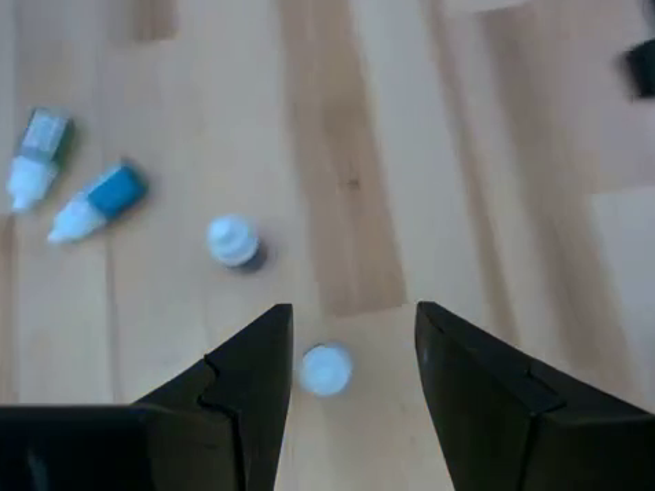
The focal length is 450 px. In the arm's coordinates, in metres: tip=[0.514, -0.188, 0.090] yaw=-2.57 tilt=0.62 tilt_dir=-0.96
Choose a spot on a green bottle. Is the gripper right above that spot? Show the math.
Green bottle: pixel (36, 140)
Going straight down, the gripper lands at: (348, 346)
Gap right in the image ~ -0.138 m
Gap up in the image ~ 0.089 m
Image right, in the arm's axes = (cos(yaw), sin(yaw)) = (cos(-2.57), sin(-2.57)) = (-0.841, -0.541)
Image up, in the arm's axes = (-sin(yaw), cos(yaw)) = (0.541, -0.841)
Move = gap right * image right + gap up * image up = -0.138 * (-0.841, -0.541) + 0.089 * (0.541, -0.841) = (0.164, 0.000) m
Goal = tip + move = (0.514, -0.188) + (0.164, 0.000) = (0.678, -0.188) m
Distance to move = sqrt(0.164**2 + 0.000**2) = 0.164 m
Lined up (within 0.02 m)? 0.164 >= 0.02, so no
